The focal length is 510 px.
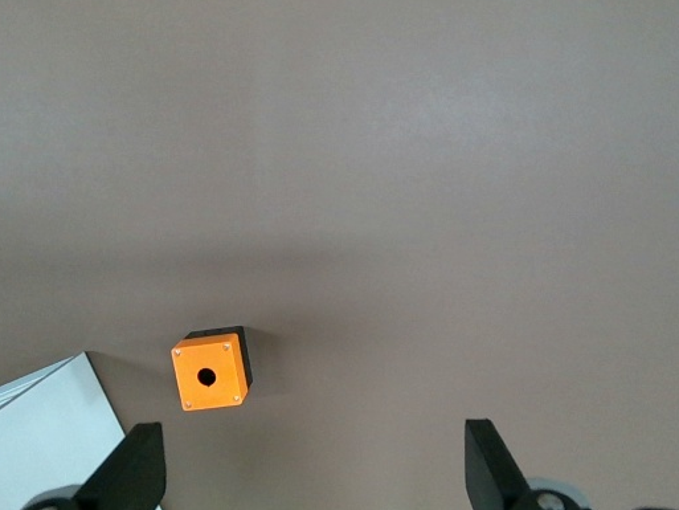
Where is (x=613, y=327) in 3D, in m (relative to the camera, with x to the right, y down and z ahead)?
(0.344, 0.091, 0.636)

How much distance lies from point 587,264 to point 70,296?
0.651 metres

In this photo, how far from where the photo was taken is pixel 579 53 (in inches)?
22.87

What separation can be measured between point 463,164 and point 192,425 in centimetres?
48.4

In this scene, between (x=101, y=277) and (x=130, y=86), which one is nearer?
(x=130, y=86)

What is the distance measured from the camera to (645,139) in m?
0.594

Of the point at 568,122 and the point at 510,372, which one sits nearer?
the point at 568,122

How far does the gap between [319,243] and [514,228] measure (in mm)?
238

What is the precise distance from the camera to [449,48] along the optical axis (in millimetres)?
587

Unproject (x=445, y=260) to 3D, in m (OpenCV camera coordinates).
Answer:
(0.131, 0.006, 0.630)

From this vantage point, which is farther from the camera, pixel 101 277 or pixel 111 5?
pixel 101 277

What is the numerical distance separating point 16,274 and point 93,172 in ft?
0.556

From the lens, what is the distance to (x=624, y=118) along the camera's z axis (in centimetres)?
59.1

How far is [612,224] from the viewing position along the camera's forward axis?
613 millimetres

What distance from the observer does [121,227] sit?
2.104 ft

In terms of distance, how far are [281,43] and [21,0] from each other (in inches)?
12.27

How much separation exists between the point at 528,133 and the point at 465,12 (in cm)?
15.8

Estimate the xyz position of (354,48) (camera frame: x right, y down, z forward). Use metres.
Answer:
(0.017, -0.242, 0.592)

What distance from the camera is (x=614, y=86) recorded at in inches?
23.05

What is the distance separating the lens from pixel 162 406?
680 millimetres

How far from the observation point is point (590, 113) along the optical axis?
1.942ft
